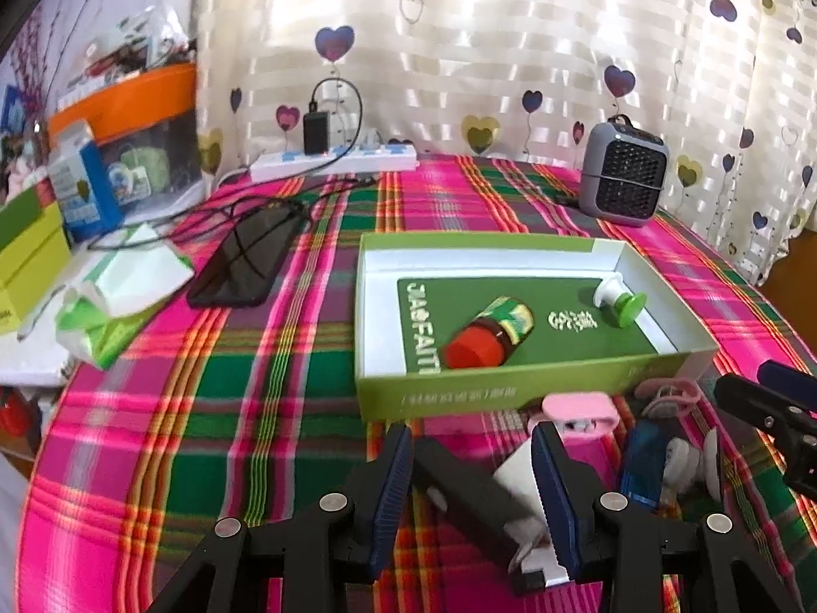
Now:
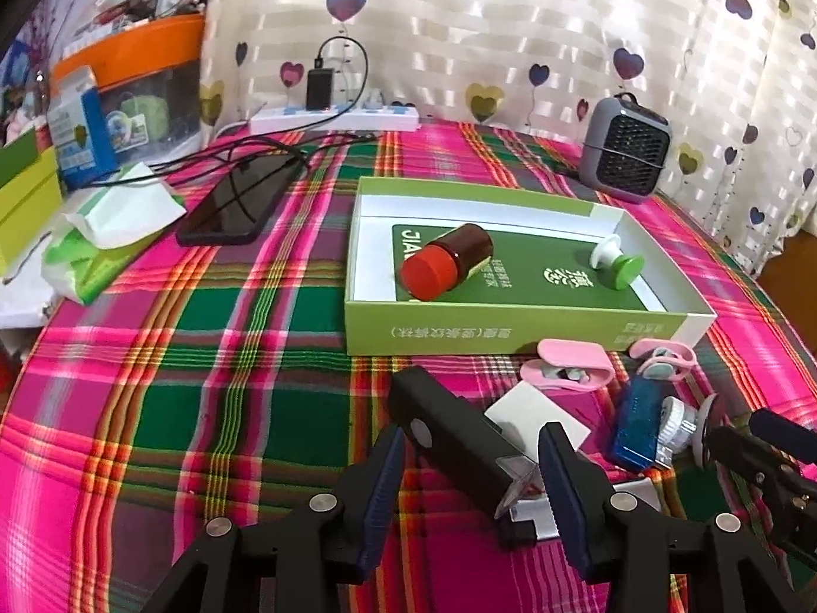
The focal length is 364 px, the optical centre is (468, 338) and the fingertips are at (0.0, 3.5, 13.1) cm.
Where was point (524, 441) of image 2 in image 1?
[533, 501]
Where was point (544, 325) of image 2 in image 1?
[549, 380]
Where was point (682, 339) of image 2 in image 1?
[687, 375]
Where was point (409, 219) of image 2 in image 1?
[413, 272]
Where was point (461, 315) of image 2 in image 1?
[467, 376]
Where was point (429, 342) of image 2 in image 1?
[439, 406]
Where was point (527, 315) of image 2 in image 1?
[532, 373]
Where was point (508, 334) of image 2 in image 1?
[514, 392]
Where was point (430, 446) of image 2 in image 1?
[446, 510]
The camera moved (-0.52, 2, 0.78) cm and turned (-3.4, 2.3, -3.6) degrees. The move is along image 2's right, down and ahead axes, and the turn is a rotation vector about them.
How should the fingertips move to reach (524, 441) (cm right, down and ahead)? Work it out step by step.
In image 1: (533, 501)
Lens distortion: too large to triangulate
Depth by eye ≈ 13.9 cm
Right of the camera ≈ 2.2 cm
Down from the camera ≈ 4.1 cm
From the fingertips = (right, down, depth) − fingertips = (2.2, 4.1, 13.9) − (0.0, 3.5, 13.1) = (2.2, 0.6, 0.8) cm
If I closed now, would that point be between the fingertips? maybe
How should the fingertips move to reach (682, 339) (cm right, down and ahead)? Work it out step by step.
In image 1: (687, 375)
Lens distortion: too large to triangulate
Depth by eye ≈ 22.1 cm
Right of the camera ≈ 14.8 cm
Down from the camera ≈ 0.1 cm
From the fingertips = (right, down, depth) − fingertips = (14.8, 0.1, 22.1) − (0.0, 3.5, 13.1) = (14.8, -3.4, 9.0) cm
If I closed now, would that point be between the fingertips? no
